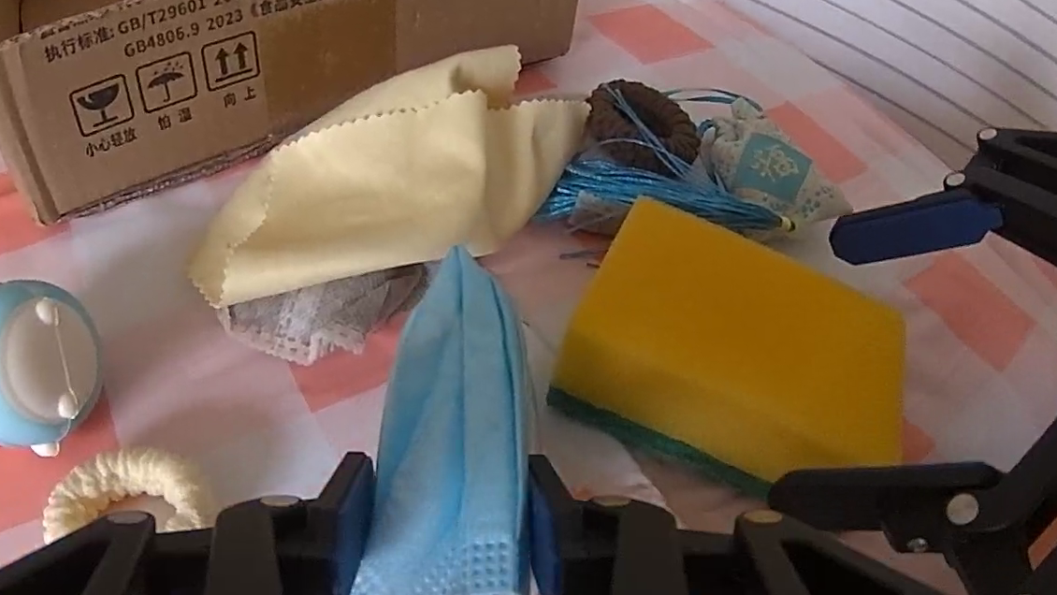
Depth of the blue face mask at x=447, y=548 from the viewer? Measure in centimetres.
12.7cm.

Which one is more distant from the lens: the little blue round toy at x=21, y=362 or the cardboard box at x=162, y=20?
The cardboard box.

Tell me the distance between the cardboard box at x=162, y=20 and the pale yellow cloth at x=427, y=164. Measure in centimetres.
9.9cm.

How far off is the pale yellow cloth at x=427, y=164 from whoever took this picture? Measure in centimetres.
20.9cm.

